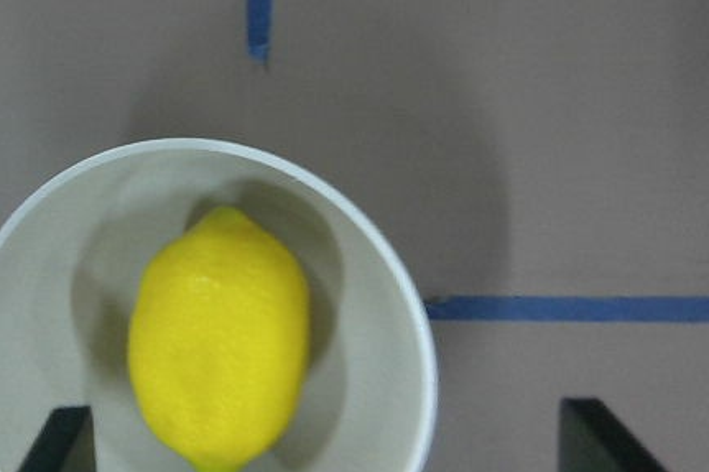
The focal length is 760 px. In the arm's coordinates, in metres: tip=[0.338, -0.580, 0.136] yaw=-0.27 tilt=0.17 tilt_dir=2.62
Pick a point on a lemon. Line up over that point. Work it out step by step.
Lemon: at (219, 324)
Going straight down, the gripper lands at: (352, 285)
Offset right in the image: about -0.041 m
Offset up in the image: about -0.003 m
Image right, in the arm's axes = (cos(yaw), sin(yaw)) = (cos(-0.27), sin(-0.27)) = (0.964, -0.267)
Image up, in the arm's axes = (-sin(yaw), cos(yaw)) = (0.267, 0.964)
Move = offset right * image right + offset up * image up = -0.041 * (0.964, -0.267) + (-0.003) * (0.267, 0.964) = (-0.040, 0.008) m
Target = tip + move = (0.338, -0.580) + (-0.040, 0.008) = (0.298, -0.572) m
Distance to move = sqrt((-0.040)^2 + 0.008^2) = 0.041 m
Already lined up (within 0.02 m)? 0.041 >= 0.02, so no
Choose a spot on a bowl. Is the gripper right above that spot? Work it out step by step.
Bowl: at (58, 275)
Going straight down, the gripper lands at: (352, 285)
Offset right in the image: about -0.106 m
Offset up in the image: about 0.007 m
Image right, in the arm's axes = (cos(yaw), sin(yaw)) = (cos(-0.27), sin(-0.27)) = (0.964, -0.267)
Image up, in the arm's axes = (-sin(yaw), cos(yaw)) = (0.267, 0.964)
Move = offset right * image right + offset up * image up = -0.106 * (0.964, -0.267) + 0.007 * (0.267, 0.964) = (-0.100, 0.035) m
Target = tip + move = (0.338, -0.580) + (-0.100, 0.035) = (0.238, -0.545) m
Distance to move = sqrt((-0.100)^2 + 0.035^2) = 0.106 m
Lined up (within 0.02 m)? 0.106 >= 0.02, so no
